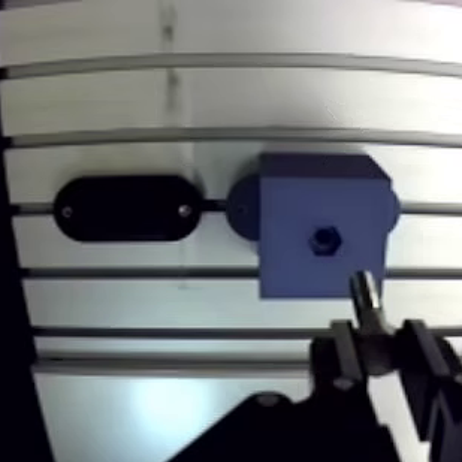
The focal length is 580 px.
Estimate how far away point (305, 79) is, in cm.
35.6
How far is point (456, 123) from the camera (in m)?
0.370
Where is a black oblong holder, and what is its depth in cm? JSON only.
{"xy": [111, 208], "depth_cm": 37.4}
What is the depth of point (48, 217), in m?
0.387
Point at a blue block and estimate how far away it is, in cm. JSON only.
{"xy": [326, 196], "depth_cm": 31.7}
